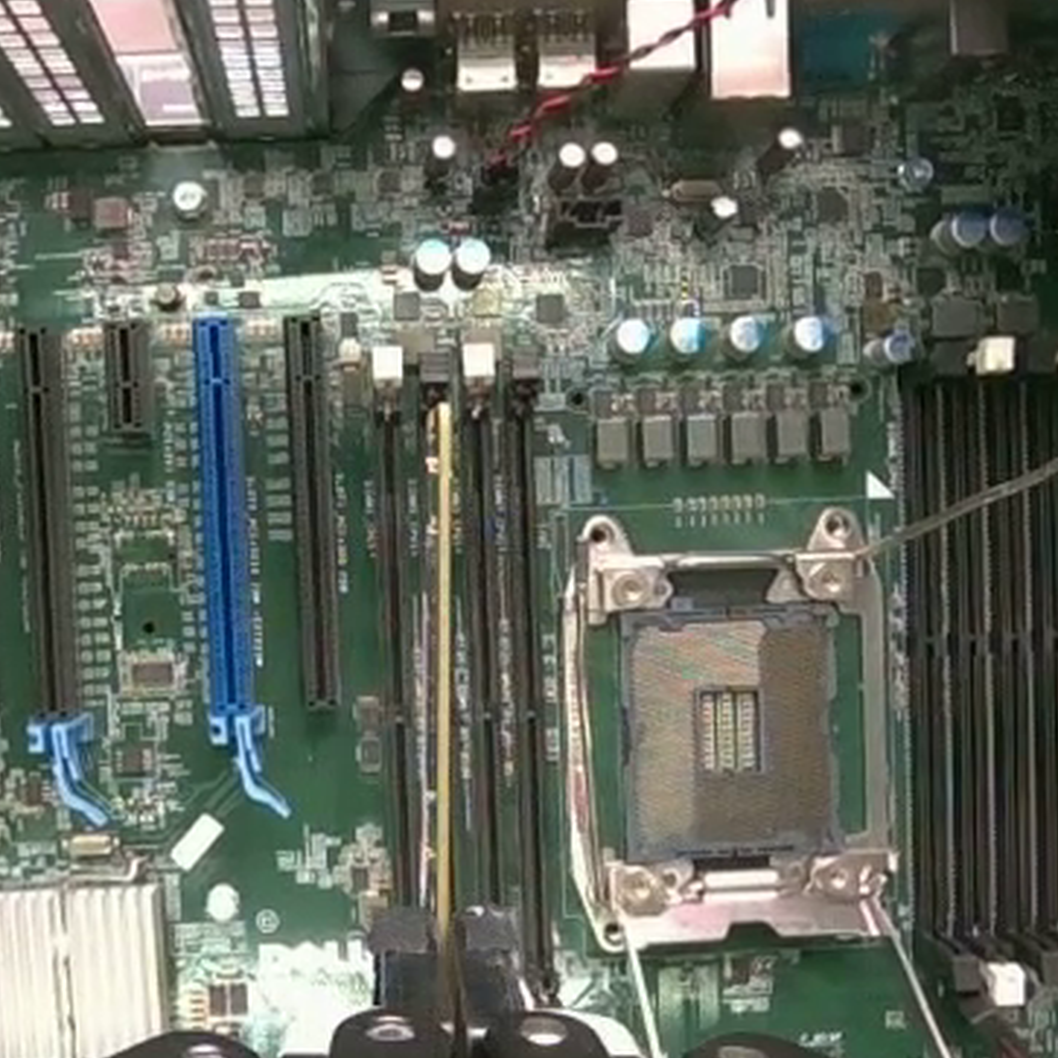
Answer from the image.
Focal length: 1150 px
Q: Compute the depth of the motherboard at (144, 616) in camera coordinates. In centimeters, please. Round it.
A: 27 cm
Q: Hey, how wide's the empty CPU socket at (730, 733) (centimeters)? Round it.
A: 5 cm
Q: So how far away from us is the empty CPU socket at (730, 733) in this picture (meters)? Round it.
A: 0.27 m
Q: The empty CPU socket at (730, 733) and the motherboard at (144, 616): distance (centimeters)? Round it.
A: 14 cm
